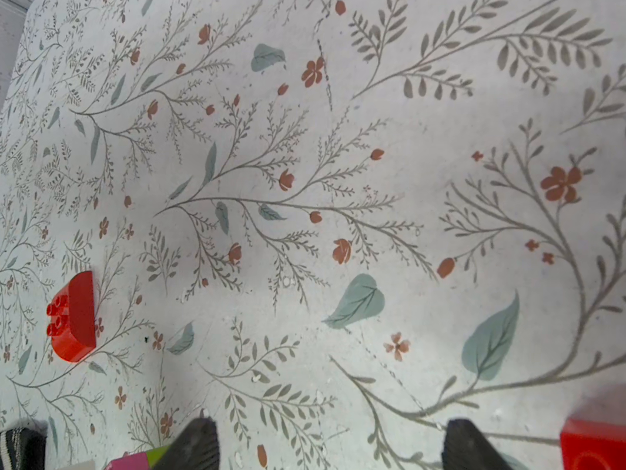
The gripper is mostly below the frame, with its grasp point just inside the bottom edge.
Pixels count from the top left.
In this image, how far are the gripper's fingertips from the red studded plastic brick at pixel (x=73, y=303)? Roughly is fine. Roughly 31 centimeters.
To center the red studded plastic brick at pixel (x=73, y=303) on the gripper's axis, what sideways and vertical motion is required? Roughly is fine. 21 centimeters left, 11 centimeters down.
